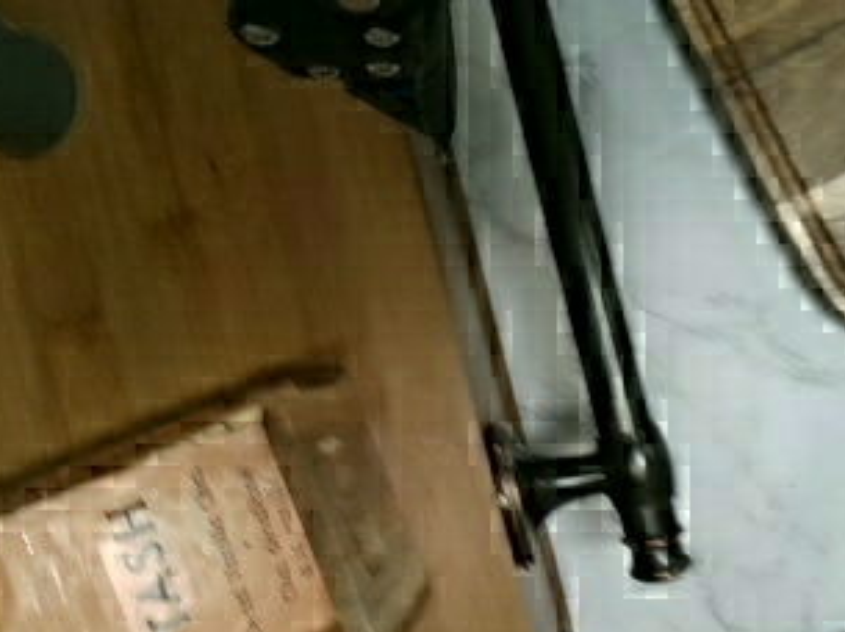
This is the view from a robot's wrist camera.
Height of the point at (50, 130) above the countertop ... 0.137 m
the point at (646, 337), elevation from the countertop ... 0.000 m
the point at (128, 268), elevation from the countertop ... 0.129 m
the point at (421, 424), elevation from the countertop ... 0.129 m
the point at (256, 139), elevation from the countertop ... 0.129 m
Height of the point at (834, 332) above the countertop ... 0.000 m
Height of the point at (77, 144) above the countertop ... 0.129 m
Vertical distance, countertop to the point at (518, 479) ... 0.098 m
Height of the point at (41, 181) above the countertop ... 0.129 m
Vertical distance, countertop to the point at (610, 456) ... 0.084 m
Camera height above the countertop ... 0.404 m
